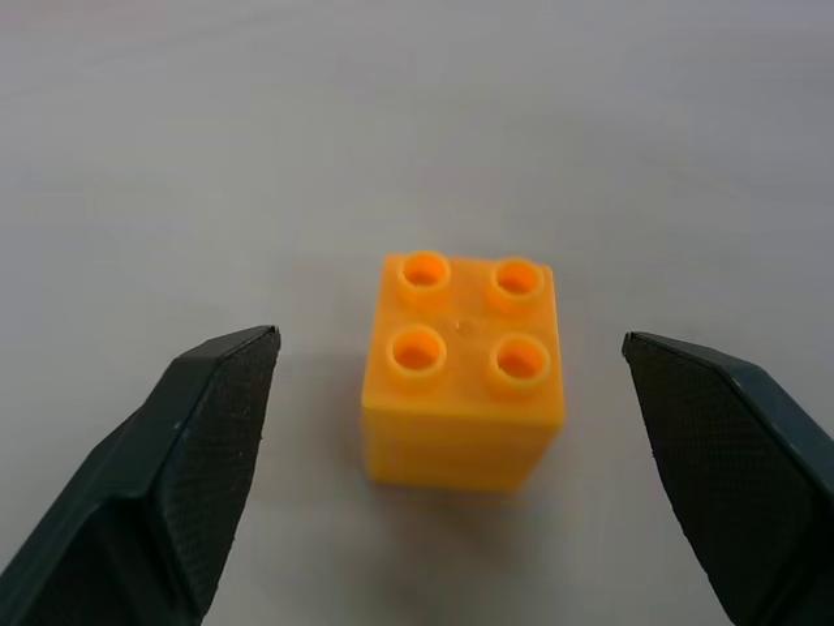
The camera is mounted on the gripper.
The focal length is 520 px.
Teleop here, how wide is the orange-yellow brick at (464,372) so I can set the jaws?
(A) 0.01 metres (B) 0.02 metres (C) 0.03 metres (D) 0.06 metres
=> C
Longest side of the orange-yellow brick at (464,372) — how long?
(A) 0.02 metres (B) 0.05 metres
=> B
